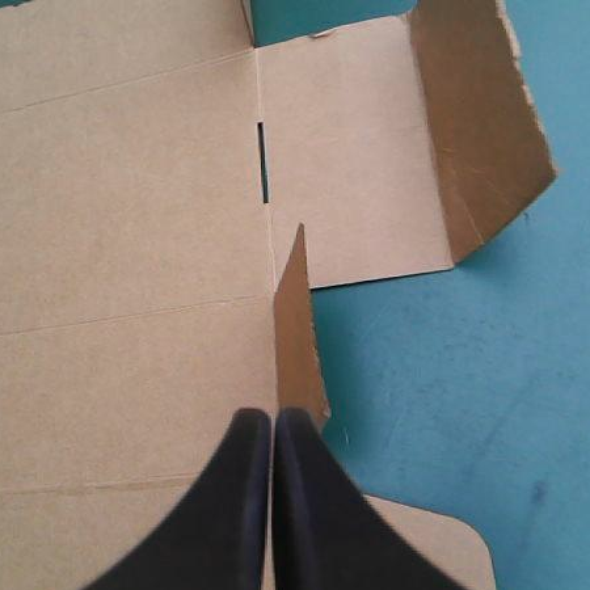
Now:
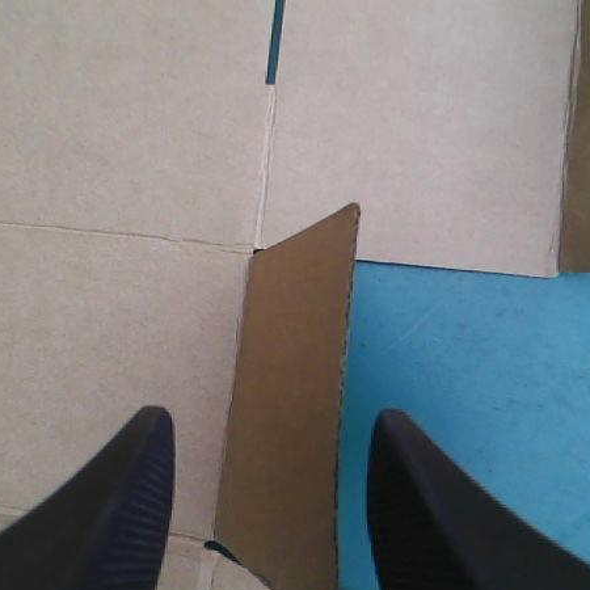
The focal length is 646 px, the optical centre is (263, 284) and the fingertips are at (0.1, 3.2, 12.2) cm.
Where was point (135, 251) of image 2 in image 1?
[206, 312]
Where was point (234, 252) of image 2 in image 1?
[263, 298]
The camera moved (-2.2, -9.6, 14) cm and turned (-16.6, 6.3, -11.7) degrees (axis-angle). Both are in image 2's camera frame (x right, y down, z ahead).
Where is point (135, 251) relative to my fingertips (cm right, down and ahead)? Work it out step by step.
In image 1: (206, 312)
Lens distortion: small
Corrected for the turn = (206, 312) rotated by (16.6, -6.3, 11.7) degrees = (145, 101)
Disparity in y = 101 - 251 = -150 px
Pixels from centre = 101 - 284 = -183 px
Depth = (focal length * move down - pixels from centre * move ahead) / disparity = (646 * (-9.6) - (-183) * 14) / (-150) = (-6201.6 - (-2562)) / (-150) = -3639.6 / (-150) = 24.3 cm
Right of the camera = (x - centre x) * depth / focal length = (135 - 263) * 24.3 / 646 = -4.8 cm
Down from the camera = (y - centre y) * depth / focal length = (251 - 284) * 24.3 / 646 = -1.2 cm
Offset = (right, down, depth) - fingertips = (-4.8, -1.2, 24.3) - (0.1, 3.2, 12.2) = (-4.9, -4.4, 12.1) cm
Between the fingers? no
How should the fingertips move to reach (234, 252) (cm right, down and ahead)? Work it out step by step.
In image 1: (263, 298)
Lens distortion: small
Corrected for the turn = (263, 298) rotated by (16.6, -6.3, 11.7) degrees = (207, 99)
Disparity in y = 99 - 252 = -153 px
Pixels from centre = 99 - 284 = -185 px
Depth = (focal length * move down - pixels from centre * move ahead) / disparity = (646 * (-9.6) - (-185) * 14) / (-153) = (-6201.6 - (-2590)) / (-153) = -3611.6 / (-153) = 23.6 cm
Right of the camera = (x - centre x) * depth / focal length = (234 - 263) * 23.6 / 646 = -1.1 cm
Down from the camera = (y - centre y) * depth / focal length = (252 - 284) * 23.6 / 646 = -1.2 cm
Offset = (right, down, depth) - fingertips = (-1.1, -1.2, 23.6) - (0.1, 3.2, 12.2) = (-1.2, -4.4, 11.4) cm
Between the fingers? no
